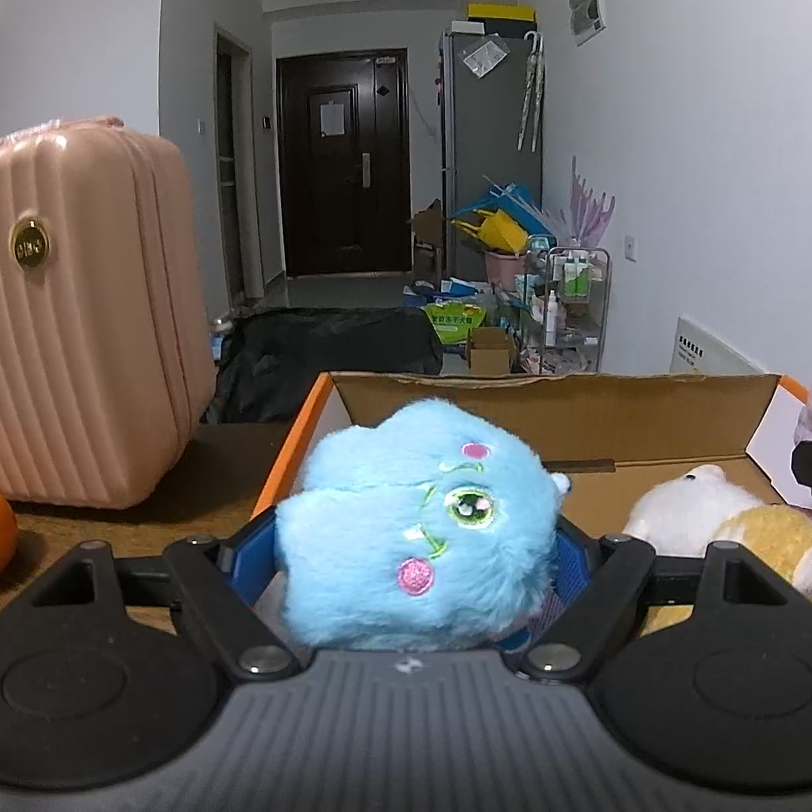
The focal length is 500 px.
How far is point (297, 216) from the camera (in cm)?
431.5
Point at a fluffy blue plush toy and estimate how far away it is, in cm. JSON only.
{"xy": [415, 538], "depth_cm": 11.5}
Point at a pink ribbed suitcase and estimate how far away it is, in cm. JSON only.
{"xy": [48, 350], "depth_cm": 21.4}
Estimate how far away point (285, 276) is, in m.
4.581
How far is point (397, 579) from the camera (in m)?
0.110
